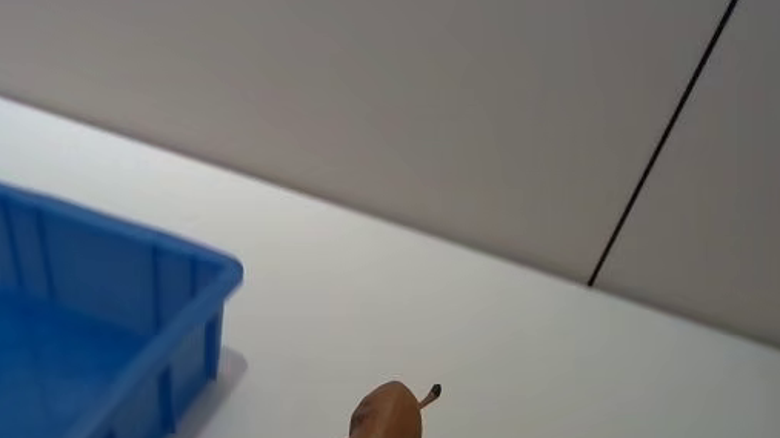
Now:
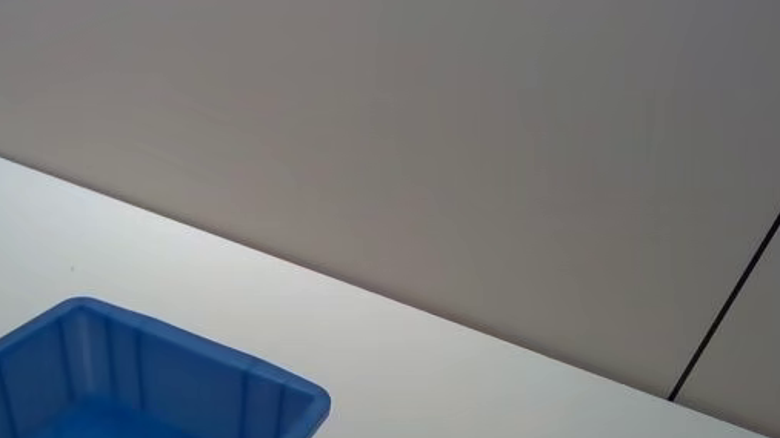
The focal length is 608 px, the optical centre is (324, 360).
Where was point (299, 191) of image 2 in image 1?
[212, 85]
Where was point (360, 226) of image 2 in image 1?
[278, 121]
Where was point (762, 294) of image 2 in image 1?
[666, 169]
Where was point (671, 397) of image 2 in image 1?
[590, 282]
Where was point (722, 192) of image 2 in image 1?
[628, 65]
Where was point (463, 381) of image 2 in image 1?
[385, 270]
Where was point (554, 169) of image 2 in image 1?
[468, 48]
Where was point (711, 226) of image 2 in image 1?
[619, 101]
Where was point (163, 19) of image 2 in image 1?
out of view
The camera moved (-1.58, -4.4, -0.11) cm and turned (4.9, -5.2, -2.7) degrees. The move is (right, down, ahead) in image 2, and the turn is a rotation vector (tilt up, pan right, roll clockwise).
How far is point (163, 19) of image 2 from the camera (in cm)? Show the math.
In image 1: out of view, so can't triangulate
Depth: about 53.8 cm
